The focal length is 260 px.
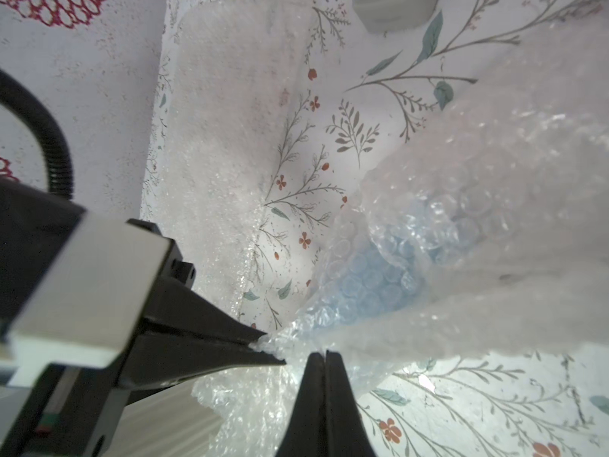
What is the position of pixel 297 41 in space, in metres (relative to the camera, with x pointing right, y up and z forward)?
(-0.006, 0.167, 0.243)

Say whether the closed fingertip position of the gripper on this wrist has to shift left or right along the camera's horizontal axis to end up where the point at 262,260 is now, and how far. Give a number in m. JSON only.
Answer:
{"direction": "left", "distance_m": 0.052}

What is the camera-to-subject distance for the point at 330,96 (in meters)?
0.215

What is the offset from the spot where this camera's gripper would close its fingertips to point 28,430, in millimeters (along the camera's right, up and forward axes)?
(-104, -17, 3)

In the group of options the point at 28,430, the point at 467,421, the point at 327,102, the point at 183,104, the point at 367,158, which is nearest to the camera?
the point at 28,430

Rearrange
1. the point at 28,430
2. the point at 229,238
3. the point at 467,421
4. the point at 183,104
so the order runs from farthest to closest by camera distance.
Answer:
1. the point at 183,104
2. the point at 229,238
3. the point at 467,421
4. the point at 28,430

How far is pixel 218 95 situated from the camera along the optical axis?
0.349 m

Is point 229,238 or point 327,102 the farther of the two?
point 229,238

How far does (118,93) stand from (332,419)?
0.679 metres

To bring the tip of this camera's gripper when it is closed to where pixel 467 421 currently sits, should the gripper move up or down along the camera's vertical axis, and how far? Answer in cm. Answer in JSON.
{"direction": "down", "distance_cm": 5.6}

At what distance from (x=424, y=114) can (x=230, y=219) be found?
9.41 inches

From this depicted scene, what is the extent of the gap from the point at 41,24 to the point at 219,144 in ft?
1.305

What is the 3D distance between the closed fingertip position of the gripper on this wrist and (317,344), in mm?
44

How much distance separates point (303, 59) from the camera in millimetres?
238

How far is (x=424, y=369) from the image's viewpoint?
0.161m

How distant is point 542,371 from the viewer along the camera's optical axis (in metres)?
0.120

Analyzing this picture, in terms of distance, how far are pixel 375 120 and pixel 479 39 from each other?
2.87 inches

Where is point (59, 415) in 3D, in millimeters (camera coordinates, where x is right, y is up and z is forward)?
(-86, -62, 99)

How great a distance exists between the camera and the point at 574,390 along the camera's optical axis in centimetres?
11.2

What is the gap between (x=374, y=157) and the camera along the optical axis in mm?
186

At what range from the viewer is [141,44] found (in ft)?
1.758

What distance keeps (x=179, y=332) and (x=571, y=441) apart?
0.193 meters

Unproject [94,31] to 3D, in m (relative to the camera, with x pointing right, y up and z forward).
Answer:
(-0.378, 0.334, 0.489)

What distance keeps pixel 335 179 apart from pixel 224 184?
0.177m

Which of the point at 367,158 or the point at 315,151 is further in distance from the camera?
the point at 315,151

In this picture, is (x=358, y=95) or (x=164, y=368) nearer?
(x=164, y=368)

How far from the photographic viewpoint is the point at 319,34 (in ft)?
0.737
